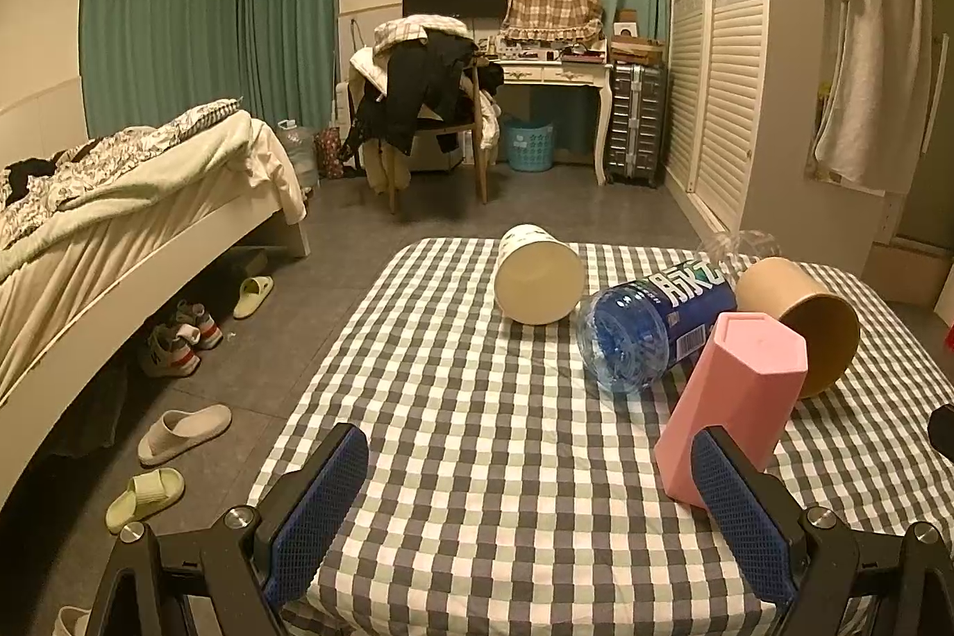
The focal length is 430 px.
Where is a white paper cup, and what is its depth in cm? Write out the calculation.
Position in the image: (538, 275)
Endpoints: (532, 324), (547, 232)
Span in pixels = √((547 − 532)² + (324 − 232)²) = 93 px
Physical span ≈ 7.4 cm
Distance = focal length × physical span ÷ span in pixels = 430 × 7.4 ÷ 93 = 34.2 cm
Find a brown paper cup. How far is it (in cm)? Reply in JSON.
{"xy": [777, 288], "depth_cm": 26.7}
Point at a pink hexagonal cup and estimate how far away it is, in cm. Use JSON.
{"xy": [746, 379], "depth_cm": 16.2}
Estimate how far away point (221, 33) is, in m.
2.096
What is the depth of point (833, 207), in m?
1.177
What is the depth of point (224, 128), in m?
0.994
